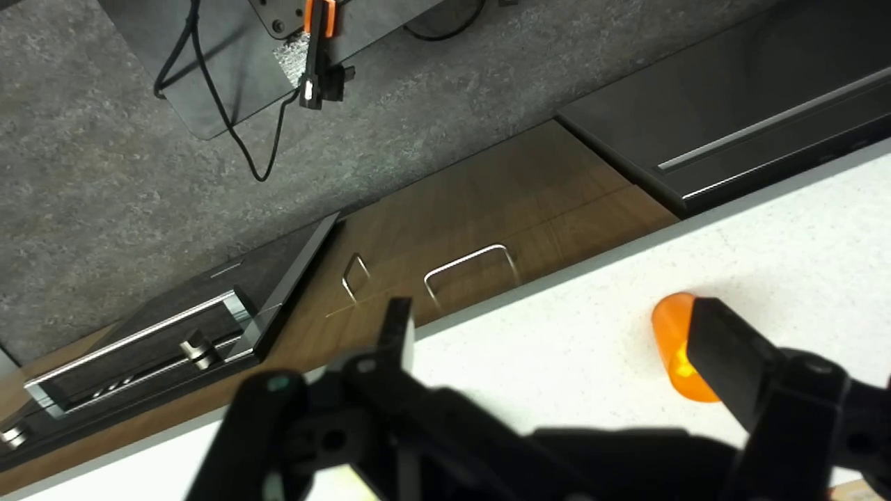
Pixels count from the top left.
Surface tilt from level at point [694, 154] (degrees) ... 89°
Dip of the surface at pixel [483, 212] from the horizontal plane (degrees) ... 89°
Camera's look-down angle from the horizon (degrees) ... 67°
